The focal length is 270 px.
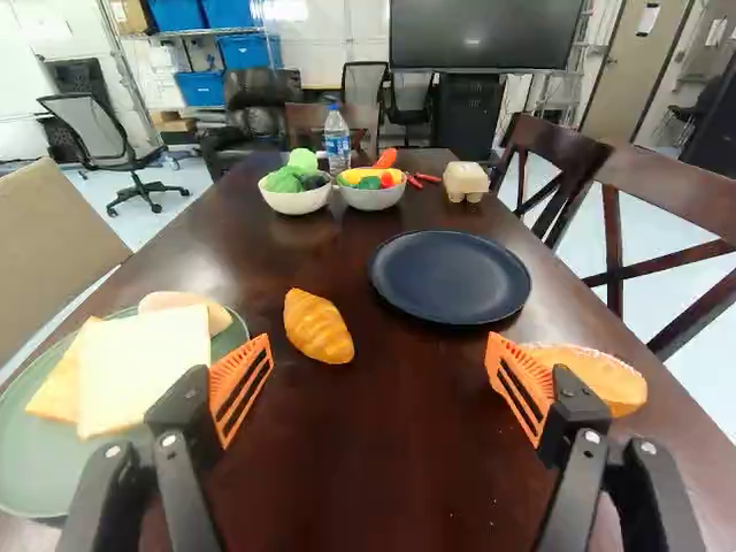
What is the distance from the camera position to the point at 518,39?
264.1 cm

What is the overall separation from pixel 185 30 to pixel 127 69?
1611 millimetres

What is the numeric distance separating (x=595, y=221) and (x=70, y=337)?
113.22 inches

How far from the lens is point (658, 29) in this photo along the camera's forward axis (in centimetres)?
318.7

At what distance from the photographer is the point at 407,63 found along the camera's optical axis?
2.806 metres

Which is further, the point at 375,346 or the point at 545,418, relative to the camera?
the point at 375,346

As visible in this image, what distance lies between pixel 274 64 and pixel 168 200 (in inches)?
65.91

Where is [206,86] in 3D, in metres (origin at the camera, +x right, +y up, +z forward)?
(-1.750, 2.036, 2.735)

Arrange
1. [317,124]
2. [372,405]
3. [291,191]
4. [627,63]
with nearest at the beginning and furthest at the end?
[372,405]
[291,191]
[317,124]
[627,63]

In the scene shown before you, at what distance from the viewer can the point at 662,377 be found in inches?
12.16

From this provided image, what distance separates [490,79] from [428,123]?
78.0 cm

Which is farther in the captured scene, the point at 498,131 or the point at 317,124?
the point at 498,131

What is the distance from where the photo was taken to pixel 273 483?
23.3cm

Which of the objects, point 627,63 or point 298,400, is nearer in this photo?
point 298,400

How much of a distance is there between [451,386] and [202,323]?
0.279m

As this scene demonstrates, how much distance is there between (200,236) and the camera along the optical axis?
56.7cm

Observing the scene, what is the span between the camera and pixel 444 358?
33.3 centimetres

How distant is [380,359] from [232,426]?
0.210 metres

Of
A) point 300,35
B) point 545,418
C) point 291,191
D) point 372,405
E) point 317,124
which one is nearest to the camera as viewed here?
point 545,418

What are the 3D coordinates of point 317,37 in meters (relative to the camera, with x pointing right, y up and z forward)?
(-0.655, 2.699, 2.913)

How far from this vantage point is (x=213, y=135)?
7.344ft

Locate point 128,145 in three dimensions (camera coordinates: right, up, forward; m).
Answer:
(-1.905, 1.077, 2.033)

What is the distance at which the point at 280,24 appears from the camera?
9.177 feet
